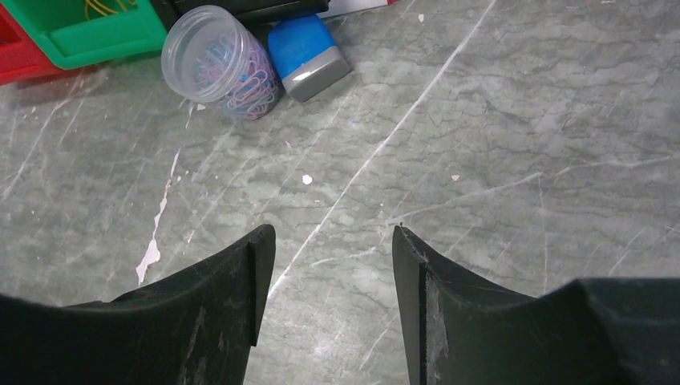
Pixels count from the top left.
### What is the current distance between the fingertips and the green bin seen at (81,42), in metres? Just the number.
0.270

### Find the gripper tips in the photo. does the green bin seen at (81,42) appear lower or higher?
higher

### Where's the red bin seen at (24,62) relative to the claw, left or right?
left

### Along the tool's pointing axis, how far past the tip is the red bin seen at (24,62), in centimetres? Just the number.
19.3

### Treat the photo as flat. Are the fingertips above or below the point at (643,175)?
below

